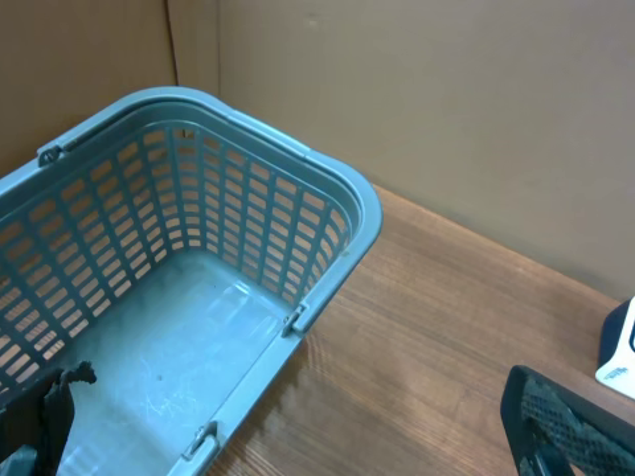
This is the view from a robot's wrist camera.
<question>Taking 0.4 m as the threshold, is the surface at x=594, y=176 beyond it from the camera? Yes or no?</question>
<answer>yes</answer>
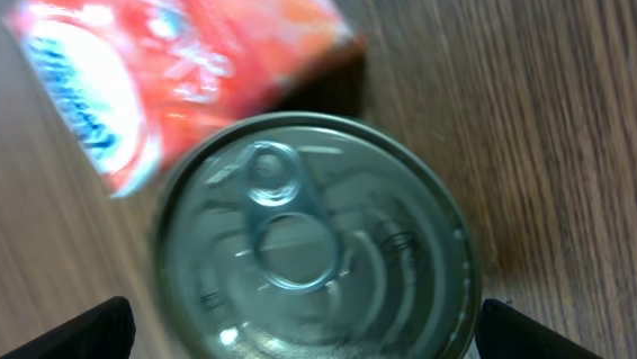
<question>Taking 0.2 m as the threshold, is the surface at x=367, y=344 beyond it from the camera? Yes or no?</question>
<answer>no</answer>
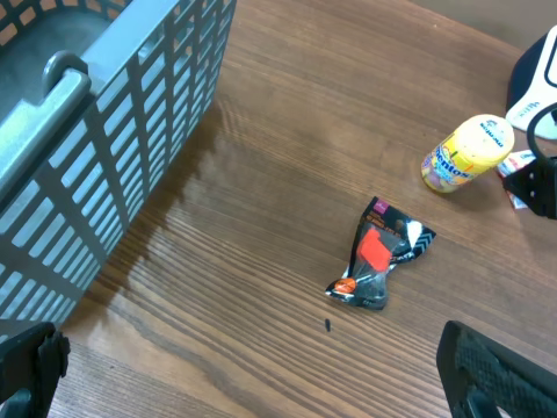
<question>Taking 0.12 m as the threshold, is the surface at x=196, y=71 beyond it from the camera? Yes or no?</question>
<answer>yes</answer>
